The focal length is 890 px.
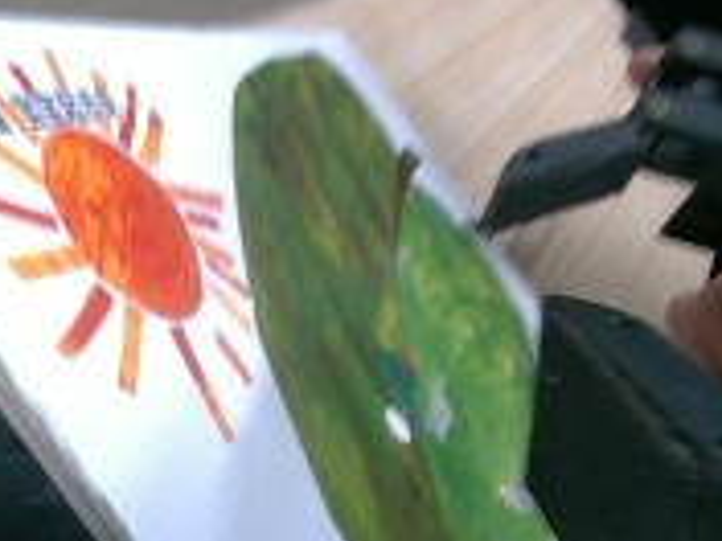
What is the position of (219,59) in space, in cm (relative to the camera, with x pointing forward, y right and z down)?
(14.5, -2.3, -3.4)

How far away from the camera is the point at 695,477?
0.237 feet

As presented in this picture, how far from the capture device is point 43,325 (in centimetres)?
7.1

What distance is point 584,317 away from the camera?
9.5 cm

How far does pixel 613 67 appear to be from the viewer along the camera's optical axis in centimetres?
43.0

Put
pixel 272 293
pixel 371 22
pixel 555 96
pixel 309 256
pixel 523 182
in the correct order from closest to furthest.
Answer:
pixel 272 293 → pixel 309 256 → pixel 523 182 → pixel 371 22 → pixel 555 96

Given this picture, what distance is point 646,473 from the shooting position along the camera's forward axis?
7.8cm

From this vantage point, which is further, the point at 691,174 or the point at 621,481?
the point at 691,174

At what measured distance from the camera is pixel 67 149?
0.281 ft

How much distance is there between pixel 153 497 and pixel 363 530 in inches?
1.20

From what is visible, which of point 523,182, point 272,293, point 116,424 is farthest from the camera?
point 523,182

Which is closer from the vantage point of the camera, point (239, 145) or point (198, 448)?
point (198, 448)

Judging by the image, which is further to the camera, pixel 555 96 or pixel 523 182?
pixel 555 96

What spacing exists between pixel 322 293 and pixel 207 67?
0.133ft

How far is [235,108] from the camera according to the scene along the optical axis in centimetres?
13.8

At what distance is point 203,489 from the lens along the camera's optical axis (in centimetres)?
7.7

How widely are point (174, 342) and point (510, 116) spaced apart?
0.252 metres

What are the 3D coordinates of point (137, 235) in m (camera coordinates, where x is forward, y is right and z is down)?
(0.089, -0.023, -0.004)

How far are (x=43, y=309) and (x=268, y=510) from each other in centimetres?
2.9

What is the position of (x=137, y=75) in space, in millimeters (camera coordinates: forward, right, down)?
(108, -27, -24)

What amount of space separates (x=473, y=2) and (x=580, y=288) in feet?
0.399

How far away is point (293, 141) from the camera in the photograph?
0.513ft

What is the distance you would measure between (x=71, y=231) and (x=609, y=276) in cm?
26.2
